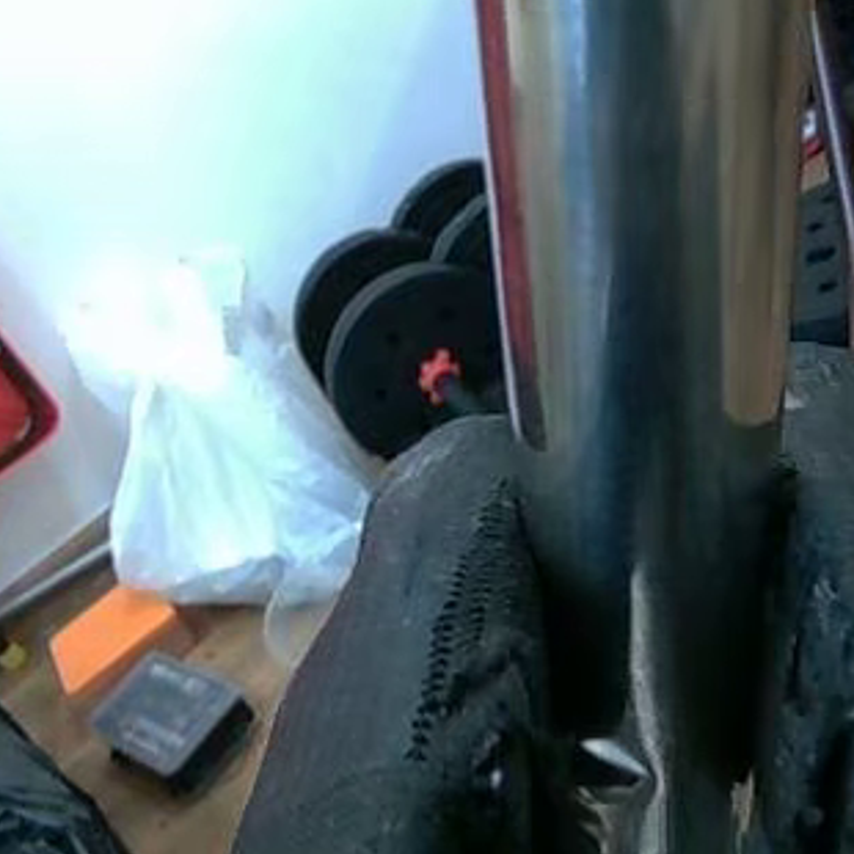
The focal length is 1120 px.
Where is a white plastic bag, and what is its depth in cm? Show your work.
Position in the image: (243, 486)
Edges: (189, 260), (260, 603)
Apparent size = √((260 − 189)² + (603 − 260)²) = 350 px
Physical size ≈ 33.5 cm
Depth = focal length × physical size / apparent size = 1120 × 33.5 / 350 = 107.2 cm
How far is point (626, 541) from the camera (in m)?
0.07
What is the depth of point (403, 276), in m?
1.05
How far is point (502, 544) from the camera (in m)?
0.07
